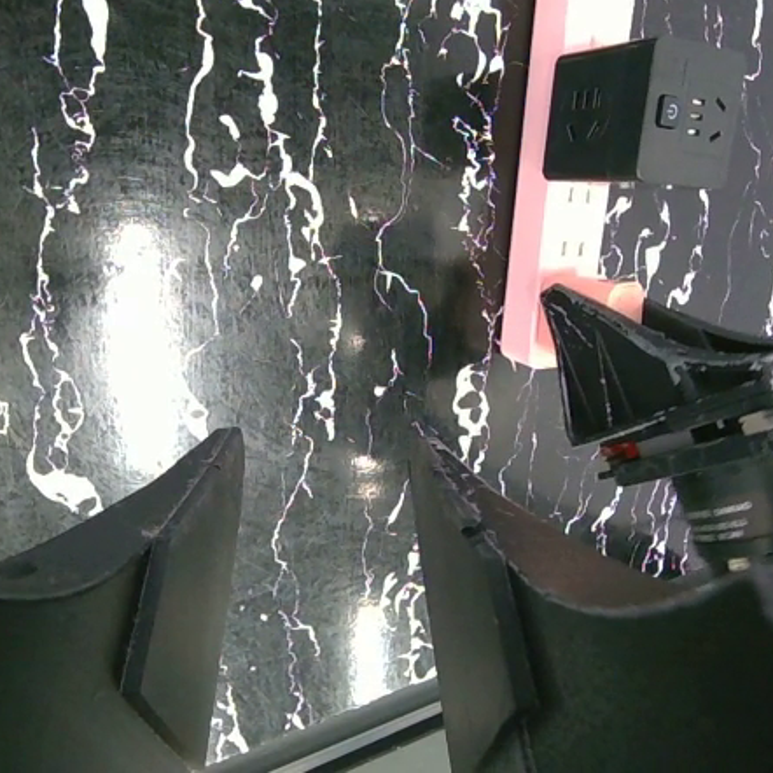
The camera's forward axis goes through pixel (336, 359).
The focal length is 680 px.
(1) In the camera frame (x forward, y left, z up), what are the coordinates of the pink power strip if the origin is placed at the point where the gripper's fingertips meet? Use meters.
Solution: 0.178, -0.122, 0.192
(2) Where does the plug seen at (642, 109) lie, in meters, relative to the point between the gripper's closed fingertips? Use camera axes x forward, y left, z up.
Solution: 0.134, -0.130, 0.124
